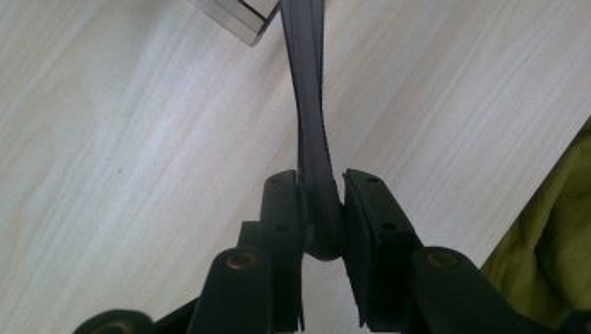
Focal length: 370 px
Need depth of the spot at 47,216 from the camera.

7.6 inches

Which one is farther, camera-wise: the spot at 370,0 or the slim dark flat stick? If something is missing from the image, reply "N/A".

the spot at 370,0

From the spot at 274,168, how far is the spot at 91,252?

4.3 inches

